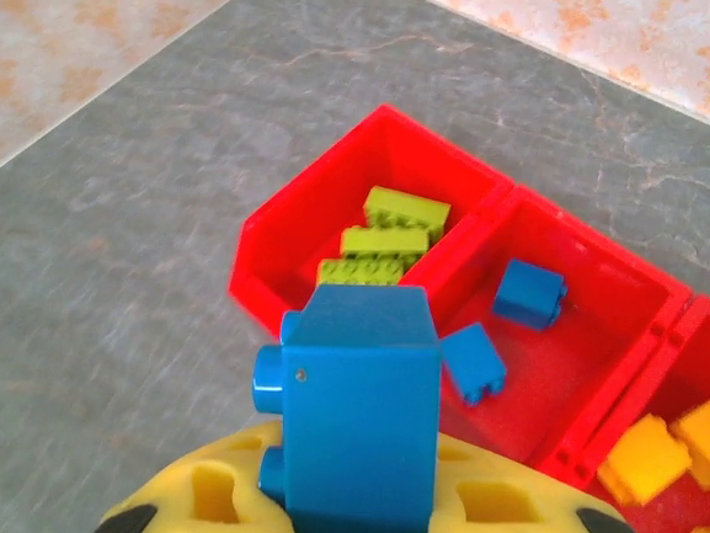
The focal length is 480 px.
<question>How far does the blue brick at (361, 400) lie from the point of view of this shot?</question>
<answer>6.1 cm</answer>
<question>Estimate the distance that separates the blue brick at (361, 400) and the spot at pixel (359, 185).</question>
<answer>34.4 cm</answer>
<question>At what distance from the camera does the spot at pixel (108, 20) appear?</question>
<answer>57.8 cm</answer>
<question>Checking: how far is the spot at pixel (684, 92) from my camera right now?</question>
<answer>42.9 cm</answer>
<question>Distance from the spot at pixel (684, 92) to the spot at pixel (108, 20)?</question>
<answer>62.6 cm</answer>
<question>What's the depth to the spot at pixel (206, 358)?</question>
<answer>37.2 cm</answer>
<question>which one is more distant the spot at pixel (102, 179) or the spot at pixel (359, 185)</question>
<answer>the spot at pixel (102, 179)</answer>
